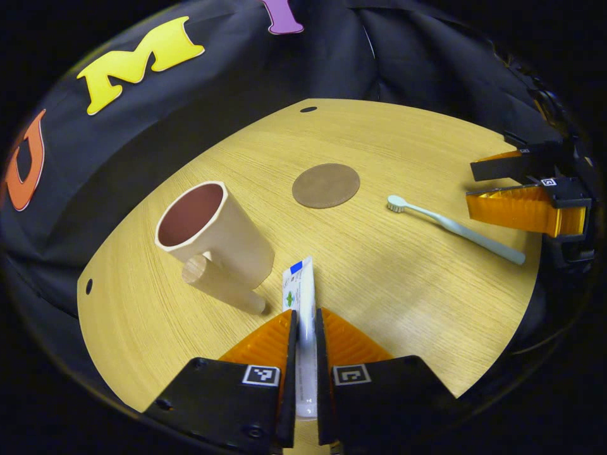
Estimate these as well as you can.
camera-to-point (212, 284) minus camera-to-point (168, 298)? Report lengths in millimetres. around -90 millimeters
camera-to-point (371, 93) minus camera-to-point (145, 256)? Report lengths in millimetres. around 375 millimeters
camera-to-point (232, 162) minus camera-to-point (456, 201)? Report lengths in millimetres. around 175 millimeters
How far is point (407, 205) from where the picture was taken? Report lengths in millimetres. around 192 millimeters
